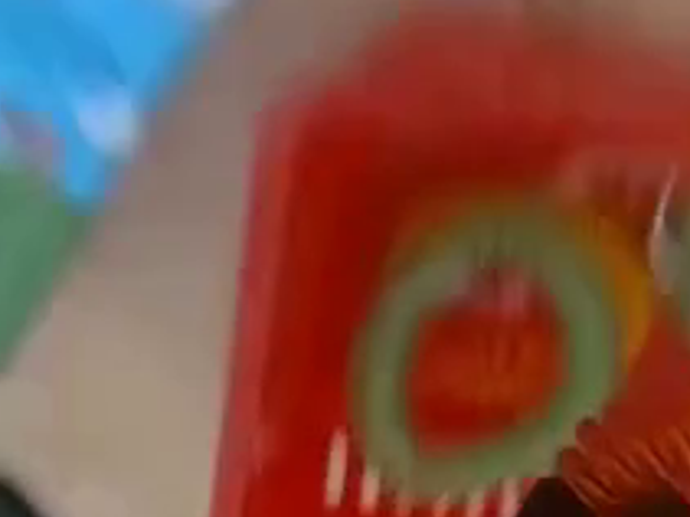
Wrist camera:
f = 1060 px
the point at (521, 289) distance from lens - 17 centimetres
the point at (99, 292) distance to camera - 21 centimetres
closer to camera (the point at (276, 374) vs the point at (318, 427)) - the point at (276, 374)
